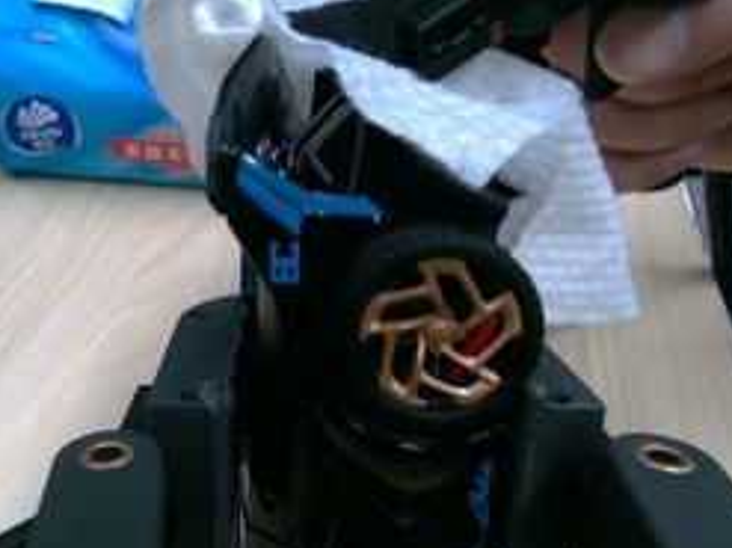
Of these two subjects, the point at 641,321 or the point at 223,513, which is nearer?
the point at 223,513

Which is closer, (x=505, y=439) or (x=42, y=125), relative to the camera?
(x=505, y=439)

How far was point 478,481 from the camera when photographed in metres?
0.080

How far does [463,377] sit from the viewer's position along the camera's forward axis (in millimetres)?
75

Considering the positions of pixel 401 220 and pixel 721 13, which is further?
pixel 721 13

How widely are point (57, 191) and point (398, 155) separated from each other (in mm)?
273

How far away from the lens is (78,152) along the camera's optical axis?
0.942ft

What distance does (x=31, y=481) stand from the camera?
0.614ft

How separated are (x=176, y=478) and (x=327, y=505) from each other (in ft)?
0.063

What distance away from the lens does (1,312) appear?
237 mm

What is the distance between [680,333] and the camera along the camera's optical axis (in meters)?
0.293

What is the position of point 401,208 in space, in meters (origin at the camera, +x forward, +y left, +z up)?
(0.079, -0.004, 0.008)

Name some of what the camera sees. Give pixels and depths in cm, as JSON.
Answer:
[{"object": "toy car", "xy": [371, 318], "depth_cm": 7.1}]

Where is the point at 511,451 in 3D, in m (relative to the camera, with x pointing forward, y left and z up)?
(0.079, -0.017, -0.022)

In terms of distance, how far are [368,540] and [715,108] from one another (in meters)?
0.157

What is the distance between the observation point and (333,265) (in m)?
0.074

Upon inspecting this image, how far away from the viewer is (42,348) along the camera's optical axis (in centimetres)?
22.7

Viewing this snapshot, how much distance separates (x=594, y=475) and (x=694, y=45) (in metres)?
0.101
